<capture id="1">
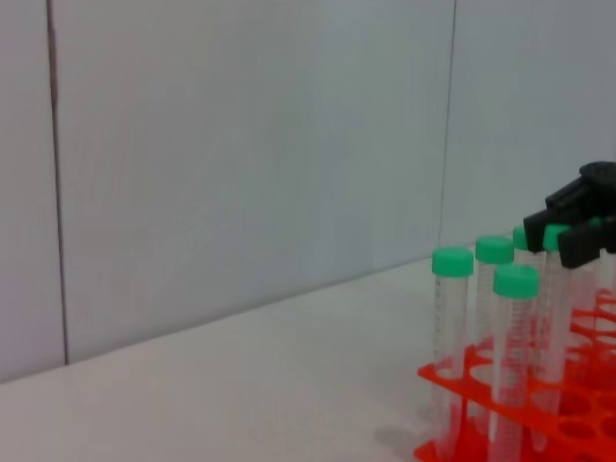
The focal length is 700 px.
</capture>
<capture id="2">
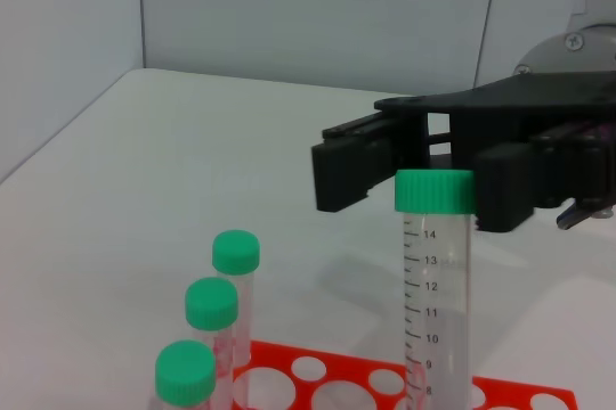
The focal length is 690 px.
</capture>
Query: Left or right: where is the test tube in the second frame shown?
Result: Left.
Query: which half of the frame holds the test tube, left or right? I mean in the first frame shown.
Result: Right.
